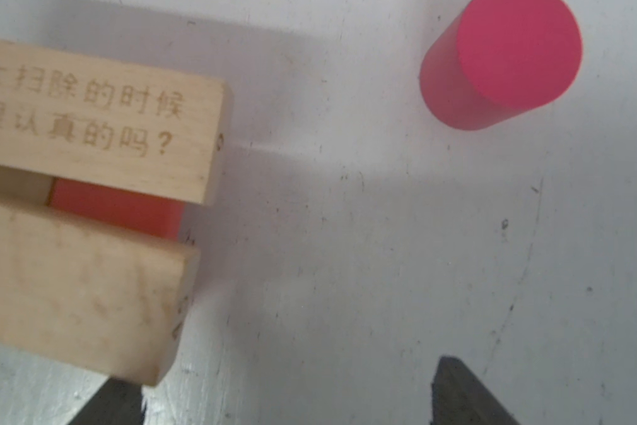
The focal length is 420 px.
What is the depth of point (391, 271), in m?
0.124
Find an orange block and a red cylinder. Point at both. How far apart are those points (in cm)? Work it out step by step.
Orange block: at (144, 213), depth ≈ 10.0 cm
Red cylinder: at (502, 63), depth ≈ 10.1 cm
Offset in the image plane ≈ 9.1 cm
Depth offset = 10.1 - 10.0 = 0.1 cm
Distance = sqrt(offset in the image plane^2 + depth offset^2) = sqrt(9.1^2 + 0.1^2) = 9.1 cm
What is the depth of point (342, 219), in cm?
12.6
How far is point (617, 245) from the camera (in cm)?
12.3
